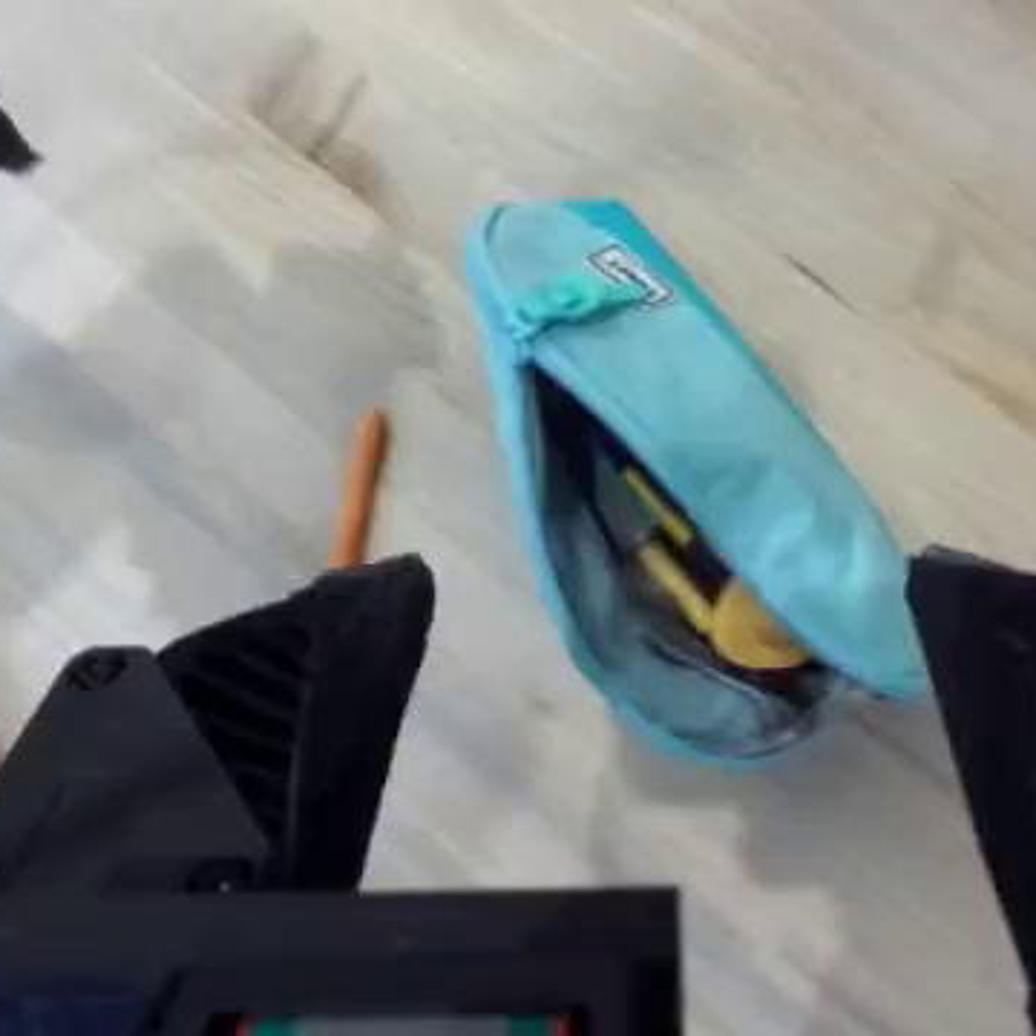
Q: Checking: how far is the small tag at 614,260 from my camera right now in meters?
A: It's about 0.394 m away.
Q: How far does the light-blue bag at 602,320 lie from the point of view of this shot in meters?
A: Approximately 0.365 m.
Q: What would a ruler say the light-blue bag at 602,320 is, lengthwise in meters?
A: Roughly 0.219 m at its longest.
